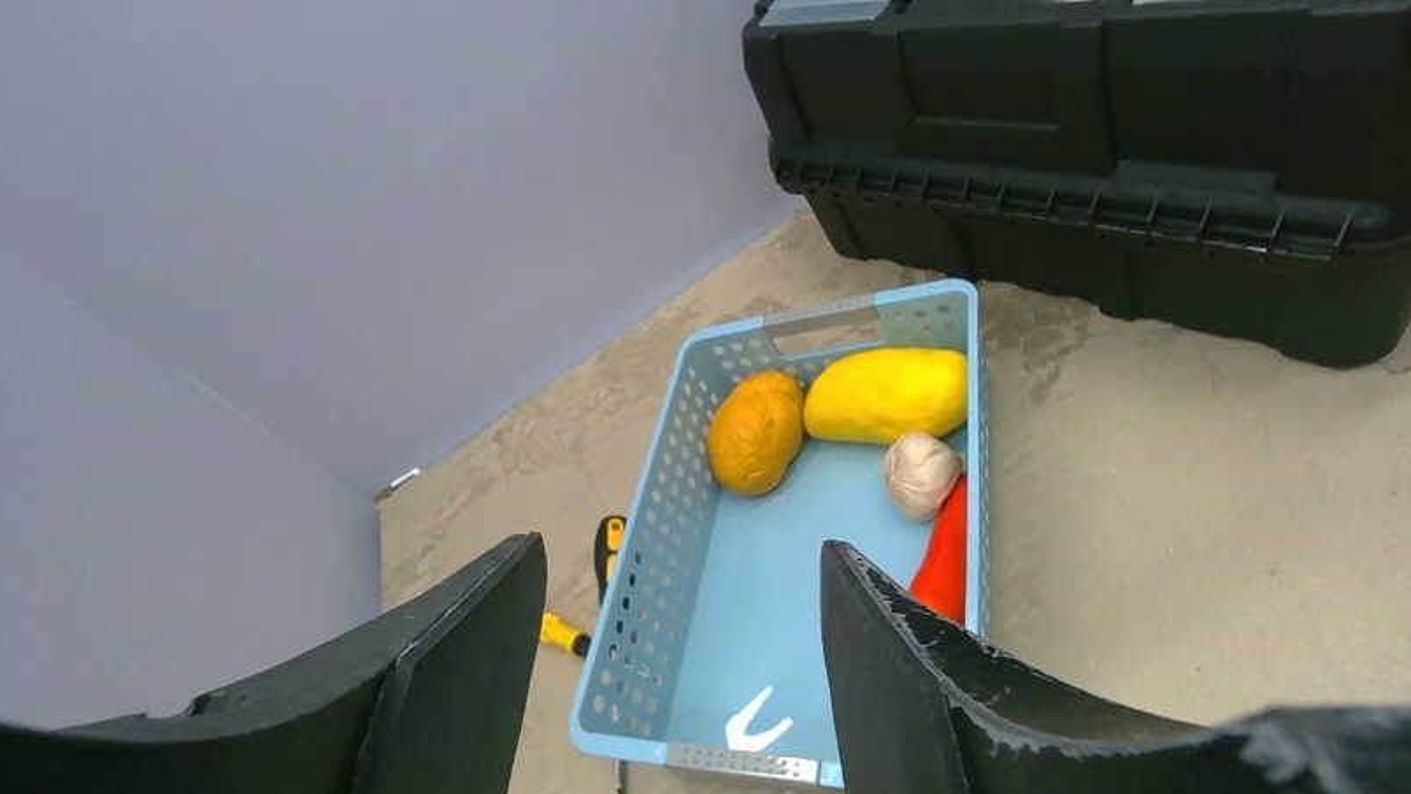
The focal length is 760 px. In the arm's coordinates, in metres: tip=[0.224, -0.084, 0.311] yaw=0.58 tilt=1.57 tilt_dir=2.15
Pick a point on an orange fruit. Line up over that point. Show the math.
Orange fruit: at (757, 431)
Going straight down, the gripper lands: below the picture
Gap right in the picture ≈ -0.090 m
Gap up in the picture ≈ 0.260 m
Picture right, in the arm's axes = (cos(yaw), sin(yaw)) = (cos(0.58), sin(0.58)) = (0.836, 0.548)
Picture up, in the arm's axes = (-sin(yaw), cos(yaw)) = (-0.548, 0.836)
Move = gap right * picture right + gap up * picture up = -0.090 * (0.836, 0.548) + 0.260 * (-0.548, 0.836) = (-0.218, 0.168) m
Goal = tip + move = (0.224, -0.084) + (-0.218, 0.168) = (0.006, 0.084) m
Length of the move = sqrt((-0.218)^2 + 0.168^2) = 0.275 m
Lined up before moving (within 0.02 m)? 0.275 >= 0.02, so no
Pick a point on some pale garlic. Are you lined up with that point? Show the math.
Pale garlic: at (922, 471)
Going straight down, the gripper lands: below the picture
Gap right in the picture ≈ 0.010 m
Gap up in the picture ≈ 0.196 m
Picture right, in the arm's axes = (cos(yaw), sin(yaw)) = (cos(0.58), sin(0.58)) = (0.836, 0.548)
Picture up, in the arm's axes = (-sin(yaw), cos(yaw)) = (-0.548, 0.836)
Move = gap right * picture right + gap up * picture up = 0.010 * (0.836, 0.548) + 0.196 * (-0.548, 0.836) = (-0.099, 0.169) m
Goal = tip + move = (0.224, -0.084) + (-0.099, 0.169) = (0.125, 0.085) m
Length of the move = sqrt((-0.099)^2 + 0.169^2) = 0.196 m
Lined up (within 0.02 m)? 0.196 >= 0.02, so no
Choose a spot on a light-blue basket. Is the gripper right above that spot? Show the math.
Light-blue basket: at (667, 580)
Going straight down, the gripper lands: below the picture
Gap right in the picture ≈ -0.164 m
Gap up in the picture ≈ 0.172 m
Picture right, in the arm's axes = (cos(yaw), sin(yaw)) = (cos(0.58), sin(0.58)) = (0.836, 0.548)
Picture up, in the arm's axes = (-sin(yaw), cos(yaw)) = (-0.548, 0.836)
Move = gap right * picture right + gap up * picture up = -0.164 * (0.836, 0.548) + 0.172 * (-0.548, 0.836) = (-0.231, 0.054) m
Goal = tip + move = (0.224, -0.084) + (-0.231, 0.054) = (-0.007, -0.030) m
Length of the move = sqrt((-0.231)^2 + 0.054^2) = 0.237 m
Lined up (within 0.02 m)? 0.237 >= 0.02, so no
